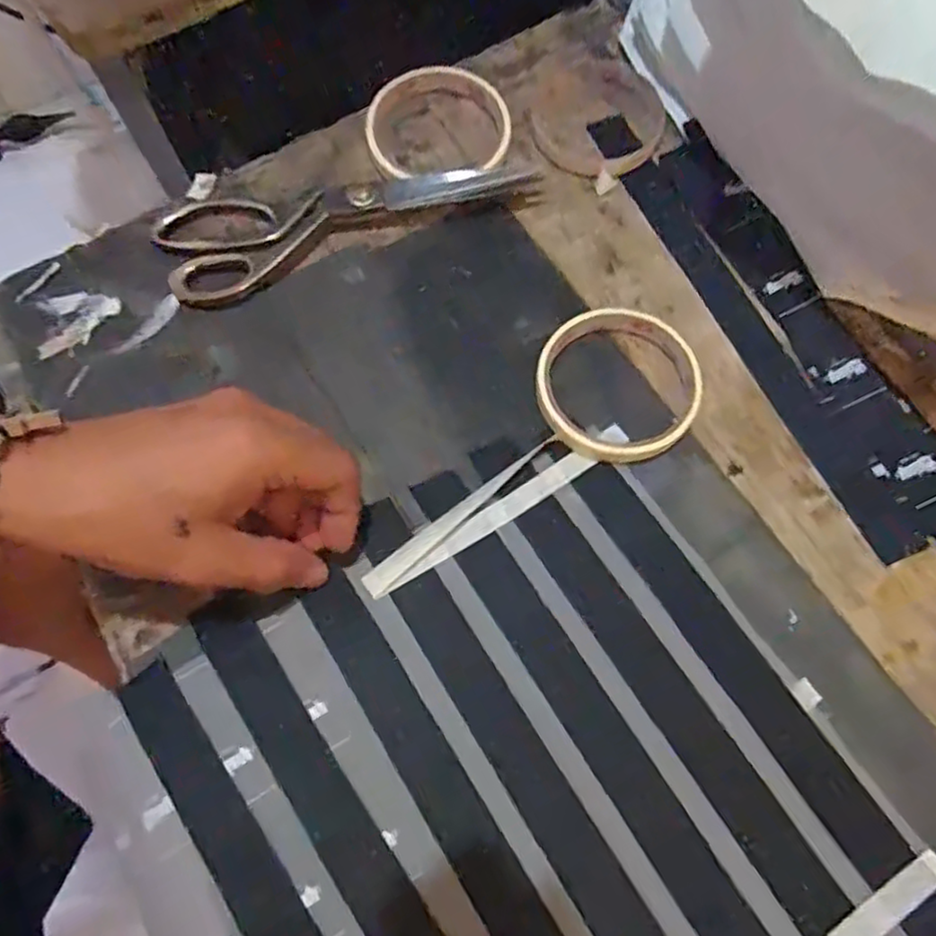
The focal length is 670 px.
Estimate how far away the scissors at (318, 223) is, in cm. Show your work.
Edges: (172, 294), (539, 173)
Actual size parallel to the image plane ≈ 23.1 cm
Apparent size = √((539 - 172)² + (294 - 173)²) = 386 px
Depth = focal length × actual size / apparent size = 670 × 23.1 / 386 = 40.1 cm
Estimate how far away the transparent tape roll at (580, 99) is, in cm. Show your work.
Edges: (526, 119), (668, 119)
Actual size parallel to the image plane ≈ 9.1 cm
Apparent size = 668 - 526 = 142 px
Depth = focal length × actual size / apparent size = 670 × 9.1 / 142 = 42.9 cm
